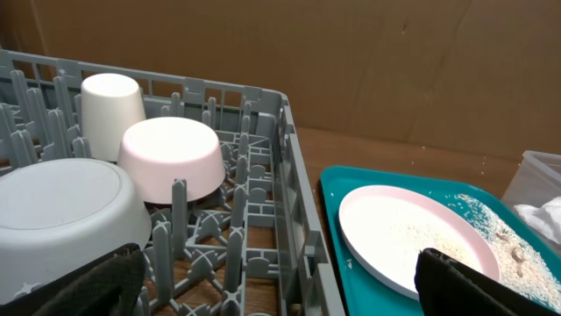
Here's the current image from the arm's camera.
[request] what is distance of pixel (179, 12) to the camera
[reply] That's 524 mm.
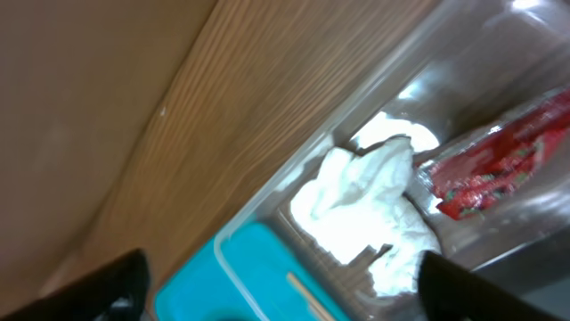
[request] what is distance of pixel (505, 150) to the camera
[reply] That's 198 mm.
